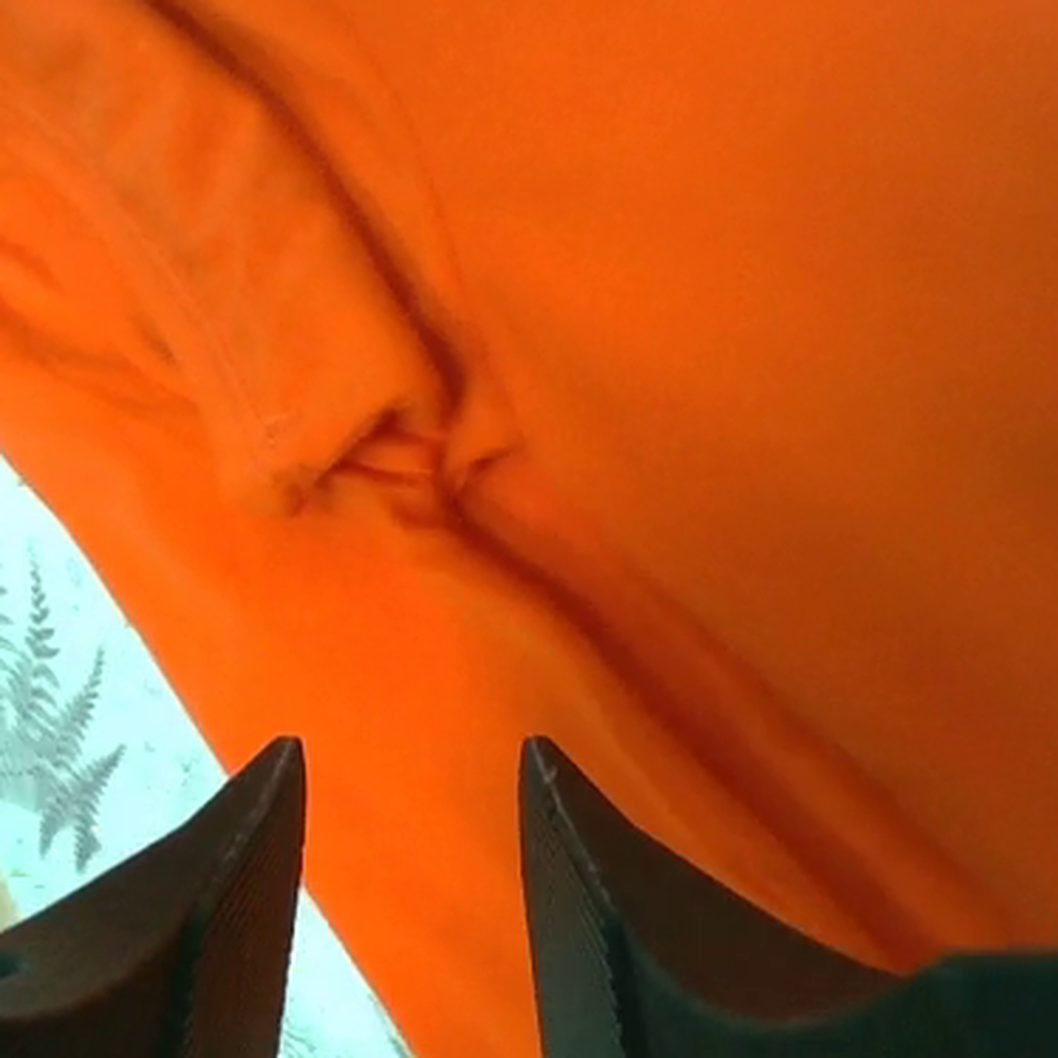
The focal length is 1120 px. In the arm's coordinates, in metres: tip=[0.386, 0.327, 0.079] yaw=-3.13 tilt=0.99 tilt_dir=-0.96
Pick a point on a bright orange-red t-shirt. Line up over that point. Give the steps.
Bright orange-red t-shirt: at (736, 363)
Where the gripper would land: (615, 705)
Gap right in the image: about 0.019 m
Gap up in the image: about 0.057 m
Image right, in the arm's axes = (cos(yaw), sin(yaw)) = (cos(-3.13), sin(-3.13)) = (-1.000, -0.012)
Image up, in the arm's axes = (-sin(yaw), cos(yaw)) = (0.012, -1.000)
Move = gap right * image right + gap up * image up = 0.019 * (-1.000, -0.012) + 0.057 * (0.012, -1.000) = (-0.018, -0.057) m
Goal = tip + move = (0.386, 0.327) + (-0.018, -0.057) = (0.368, 0.270) m
Distance to move = sqrt((-0.018)^2 + (-0.057)^2) = 0.060 m
Lined up before moving (within 0.02 m)? 0.060 >= 0.02, so no
